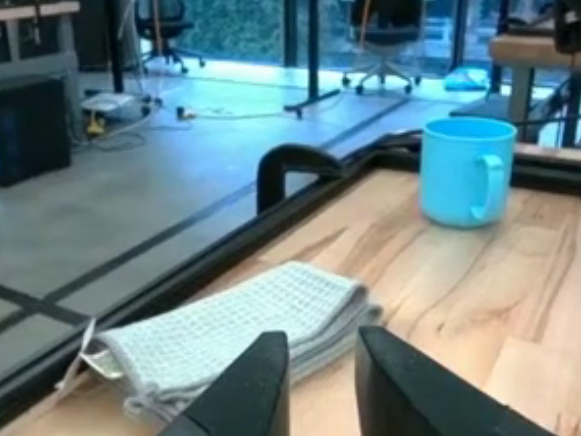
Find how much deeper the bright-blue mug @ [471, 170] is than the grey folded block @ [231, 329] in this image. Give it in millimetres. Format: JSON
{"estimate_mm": 178}
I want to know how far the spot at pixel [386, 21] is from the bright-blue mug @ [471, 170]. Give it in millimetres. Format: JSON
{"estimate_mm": 4553}
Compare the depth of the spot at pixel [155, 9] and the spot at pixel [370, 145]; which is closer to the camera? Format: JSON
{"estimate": "spot at pixel [370, 145]"}
